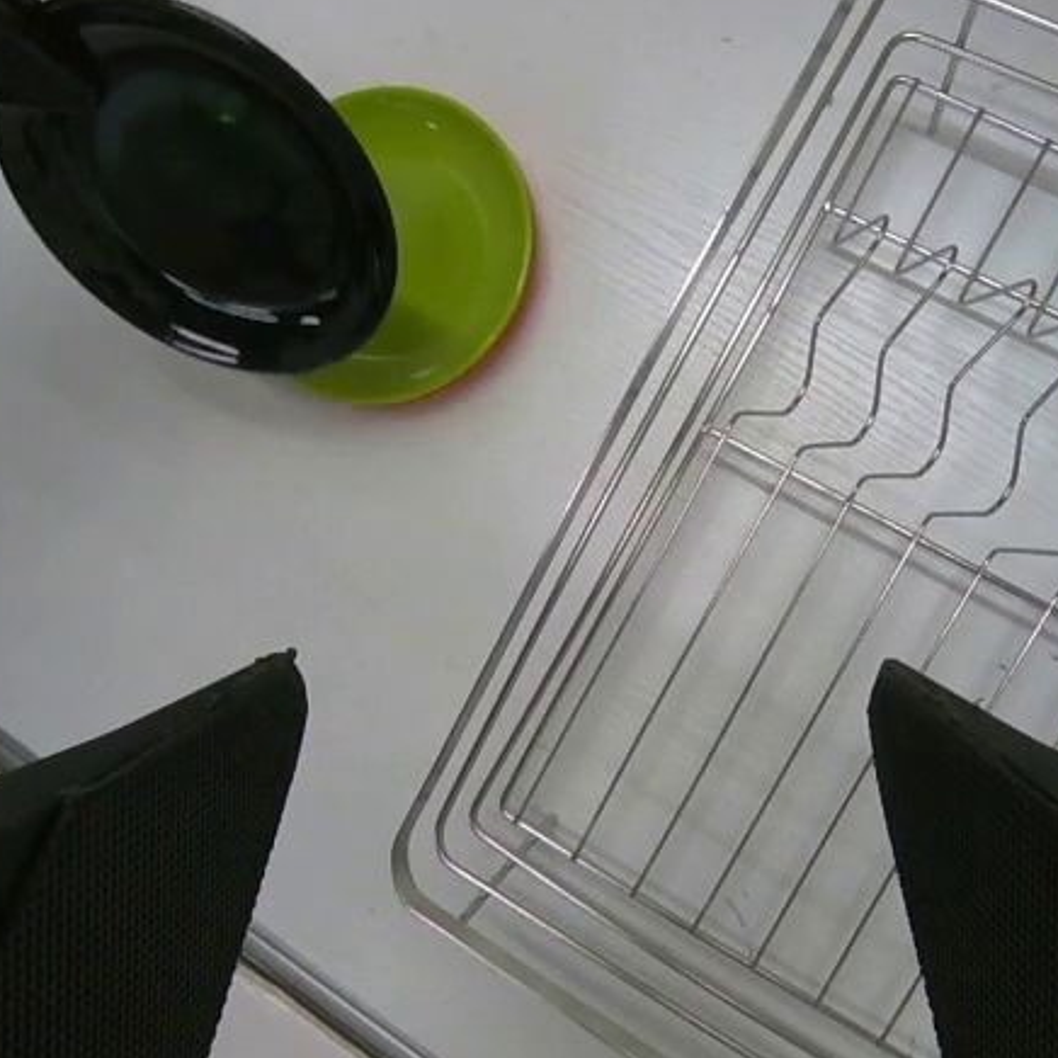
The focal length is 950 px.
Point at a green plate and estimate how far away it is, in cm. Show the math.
Position in the image: (454, 183)
Edge pixels: (405, 401), (444, 98)
Size in pixels = √((444 - 405)² + (401 - 98)²) = 305 px
True size ≈ 14.3 cm
Depth = focal length × true size / size in pixels = 950 × 14.3 / 305 = 44.5 cm
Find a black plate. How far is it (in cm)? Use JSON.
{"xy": [217, 205], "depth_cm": 37.0}
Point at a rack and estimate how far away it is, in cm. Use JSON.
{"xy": [1020, 260], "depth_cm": 41.3}
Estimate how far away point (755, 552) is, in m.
0.432
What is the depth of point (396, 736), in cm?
46.2
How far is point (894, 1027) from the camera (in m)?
0.417
